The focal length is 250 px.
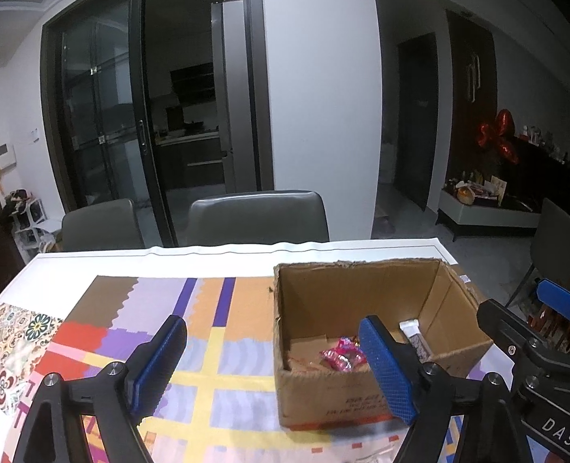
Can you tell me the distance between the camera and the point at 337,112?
3.835 feet

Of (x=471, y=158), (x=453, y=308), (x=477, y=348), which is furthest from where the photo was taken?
(x=471, y=158)

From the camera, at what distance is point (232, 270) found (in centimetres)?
54.1

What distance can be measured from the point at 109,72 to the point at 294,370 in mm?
1783

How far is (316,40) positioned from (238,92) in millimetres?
521

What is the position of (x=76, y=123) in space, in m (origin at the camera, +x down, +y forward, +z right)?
(-0.797, 1.151, -1.419)

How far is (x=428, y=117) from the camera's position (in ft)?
7.435

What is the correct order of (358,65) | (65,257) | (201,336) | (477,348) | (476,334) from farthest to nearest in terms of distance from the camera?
(358,65) > (65,257) > (201,336) > (476,334) > (477,348)

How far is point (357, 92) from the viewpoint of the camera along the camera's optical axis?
1114 millimetres

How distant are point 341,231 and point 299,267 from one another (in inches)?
49.31

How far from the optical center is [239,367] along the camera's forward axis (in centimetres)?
32.5

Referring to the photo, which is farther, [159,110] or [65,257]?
[159,110]

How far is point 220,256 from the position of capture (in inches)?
23.27

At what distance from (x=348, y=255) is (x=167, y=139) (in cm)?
336.4

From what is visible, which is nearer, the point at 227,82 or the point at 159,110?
the point at 227,82

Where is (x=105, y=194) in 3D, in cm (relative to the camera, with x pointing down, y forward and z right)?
(-29.3, 143.0, -126.4)

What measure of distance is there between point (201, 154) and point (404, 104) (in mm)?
2806

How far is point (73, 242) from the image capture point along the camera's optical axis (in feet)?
2.197

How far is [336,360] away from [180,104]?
3775mm

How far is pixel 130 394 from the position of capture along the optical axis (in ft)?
0.176

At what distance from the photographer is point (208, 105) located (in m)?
3.070

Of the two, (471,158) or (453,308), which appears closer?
(453,308)

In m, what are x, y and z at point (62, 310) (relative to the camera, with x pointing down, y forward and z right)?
(0.179, 0.396, -0.535)
